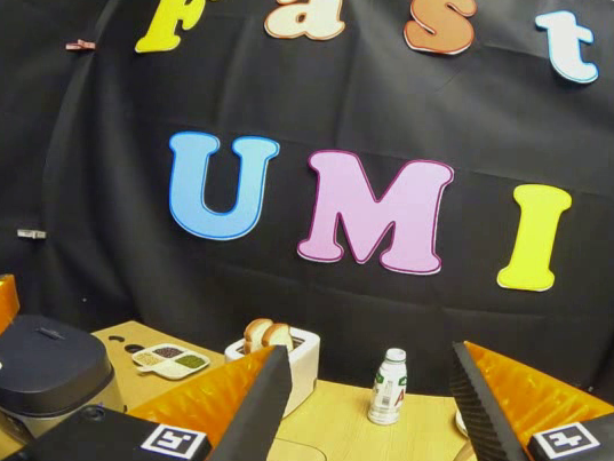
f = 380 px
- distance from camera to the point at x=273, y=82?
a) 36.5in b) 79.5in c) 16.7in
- a
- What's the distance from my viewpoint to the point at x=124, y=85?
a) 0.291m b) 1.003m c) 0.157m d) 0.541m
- b
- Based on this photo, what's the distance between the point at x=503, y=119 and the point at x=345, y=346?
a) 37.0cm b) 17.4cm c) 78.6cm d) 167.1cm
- c
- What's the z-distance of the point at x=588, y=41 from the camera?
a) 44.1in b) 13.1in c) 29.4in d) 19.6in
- c
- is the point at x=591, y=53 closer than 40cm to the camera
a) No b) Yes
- a
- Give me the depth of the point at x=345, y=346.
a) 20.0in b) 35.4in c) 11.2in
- b
